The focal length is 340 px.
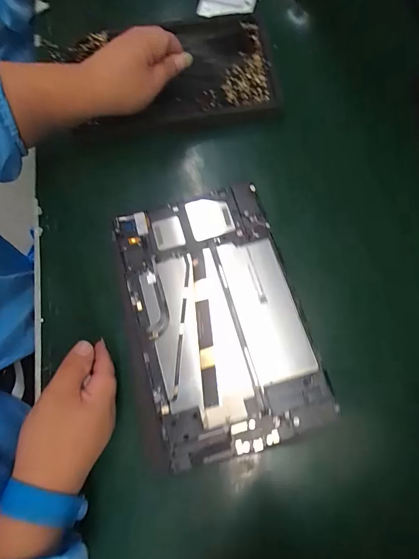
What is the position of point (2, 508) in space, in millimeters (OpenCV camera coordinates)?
(-135, 148, 220)

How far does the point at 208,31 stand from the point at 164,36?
0.141m

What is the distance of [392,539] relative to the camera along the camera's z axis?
405 mm

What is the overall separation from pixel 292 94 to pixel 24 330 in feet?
1.305

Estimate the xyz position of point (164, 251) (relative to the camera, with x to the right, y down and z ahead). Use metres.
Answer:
(-0.045, -0.028, 0.337)

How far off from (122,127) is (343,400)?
0.462 meters

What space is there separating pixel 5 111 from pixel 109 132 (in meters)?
0.106

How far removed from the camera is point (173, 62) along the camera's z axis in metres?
0.345

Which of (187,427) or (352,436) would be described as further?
(352,436)

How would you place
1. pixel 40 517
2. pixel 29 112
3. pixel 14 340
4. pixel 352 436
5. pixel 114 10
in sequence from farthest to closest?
pixel 114 10 → pixel 352 436 → pixel 29 112 → pixel 14 340 → pixel 40 517

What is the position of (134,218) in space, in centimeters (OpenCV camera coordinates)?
(-7.6, -6.2, 34.3)

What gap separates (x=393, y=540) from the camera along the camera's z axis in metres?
0.404

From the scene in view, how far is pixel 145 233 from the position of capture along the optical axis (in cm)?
34.0

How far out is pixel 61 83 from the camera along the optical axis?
341mm

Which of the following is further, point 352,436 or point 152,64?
point 352,436

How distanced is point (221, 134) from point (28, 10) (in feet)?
1.393

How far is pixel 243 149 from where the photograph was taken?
16.30 inches

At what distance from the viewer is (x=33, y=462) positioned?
0.794 ft

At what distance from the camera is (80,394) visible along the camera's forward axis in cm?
27.2

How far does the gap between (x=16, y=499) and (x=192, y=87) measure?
426 millimetres

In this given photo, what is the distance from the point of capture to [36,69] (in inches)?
12.91

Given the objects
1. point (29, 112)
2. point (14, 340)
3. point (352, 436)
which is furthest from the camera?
point (352, 436)
